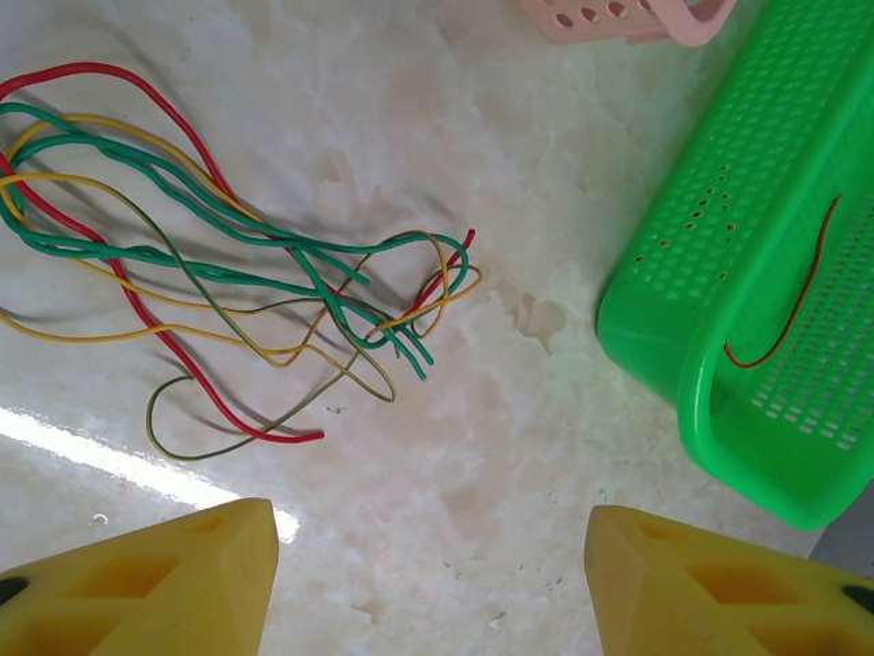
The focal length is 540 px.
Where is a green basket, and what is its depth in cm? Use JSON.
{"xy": [712, 272], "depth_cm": 25.4}
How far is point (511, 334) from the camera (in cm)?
29.9
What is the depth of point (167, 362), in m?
0.21
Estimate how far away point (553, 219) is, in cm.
29.1
